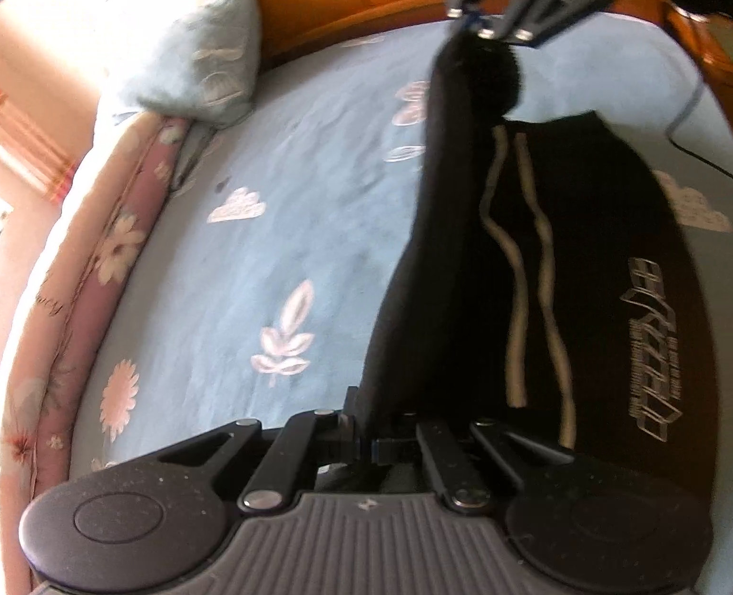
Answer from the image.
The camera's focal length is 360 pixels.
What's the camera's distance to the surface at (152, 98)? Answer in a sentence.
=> In camera coordinates, the surface at (152, 98) has a depth of 660 mm.
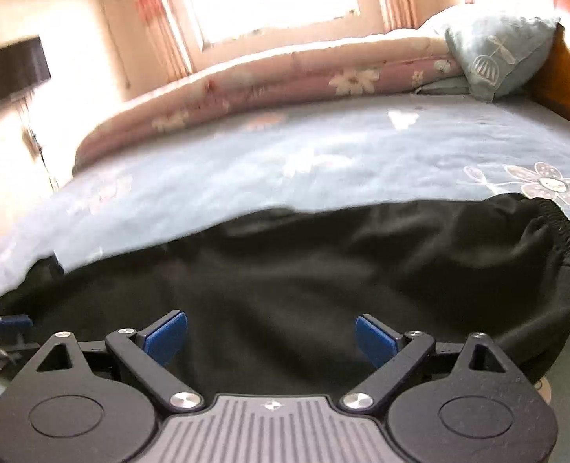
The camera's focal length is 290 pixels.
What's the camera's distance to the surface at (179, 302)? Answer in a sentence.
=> In camera coordinates, the surface at (179, 302) has a depth of 274 mm.
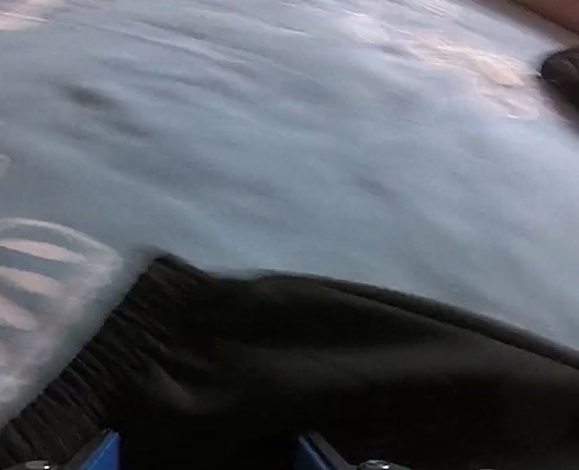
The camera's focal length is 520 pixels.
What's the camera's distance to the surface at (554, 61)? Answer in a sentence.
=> In camera coordinates, the surface at (554, 61) has a depth of 456 mm.
